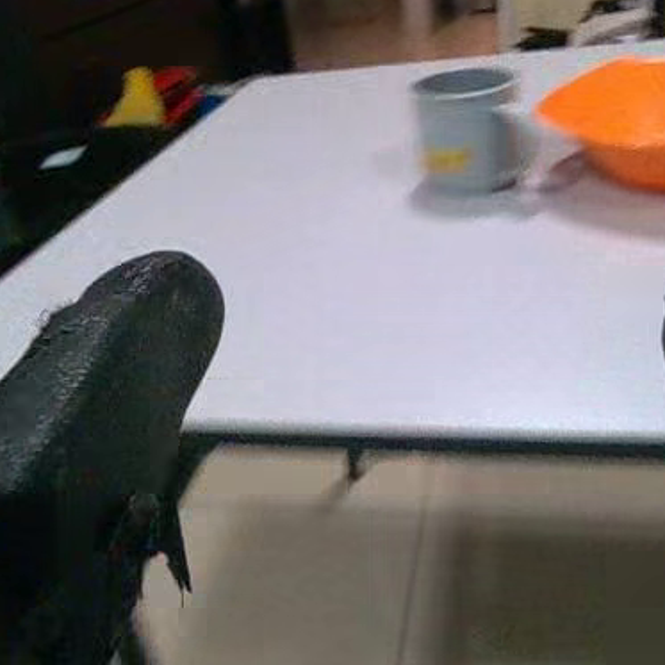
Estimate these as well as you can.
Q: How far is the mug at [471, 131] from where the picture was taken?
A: 49.6 cm or so.
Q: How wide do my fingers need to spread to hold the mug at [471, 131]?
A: About 7.0 cm.
